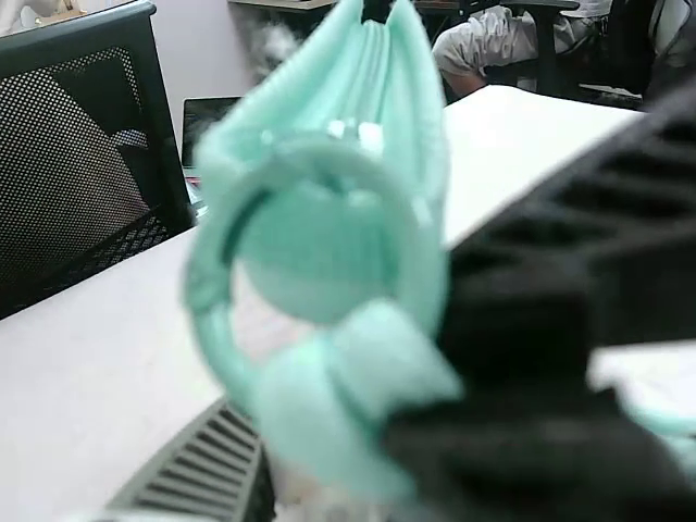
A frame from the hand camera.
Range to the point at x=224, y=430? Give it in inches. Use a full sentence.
In this image, the depth of the point at x=224, y=430 is roughly 3.6 in.
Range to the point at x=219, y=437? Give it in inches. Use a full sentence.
In this image, the depth of the point at x=219, y=437 is roughly 3.5 in.
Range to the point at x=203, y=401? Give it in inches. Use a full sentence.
In this image, the depth of the point at x=203, y=401 is roughly 12.2 in.
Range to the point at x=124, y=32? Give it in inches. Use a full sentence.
In this image, the depth of the point at x=124, y=32 is roughly 19.6 in.
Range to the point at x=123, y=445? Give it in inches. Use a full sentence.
In this image, the depth of the point at x=123, y=445 is roughly 11.5 in.
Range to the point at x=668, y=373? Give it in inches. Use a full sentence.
In this image, the depth of the point at x=668, y=373 is roughly 11.0 in.
